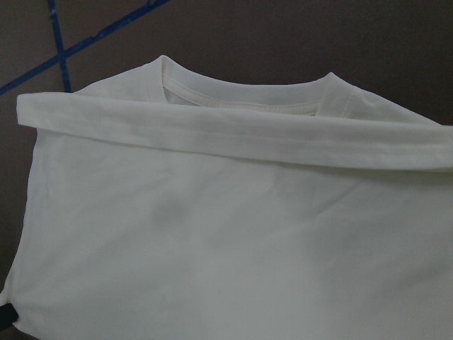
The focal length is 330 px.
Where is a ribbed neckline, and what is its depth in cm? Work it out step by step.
Location: (241, 89)
Endpoints: (147, 77), (349, 97)
Size in pixels = √((349 − 147)² + (97 − 77)²) = 203 px
True size ≈ 19.2 cm
Distance from the camera = focal length × true size / size in pixels = 330 × 19.2 / 203 = 31.2 cm
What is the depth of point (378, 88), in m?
0.259
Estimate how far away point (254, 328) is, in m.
0.278
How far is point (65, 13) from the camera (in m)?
0.385
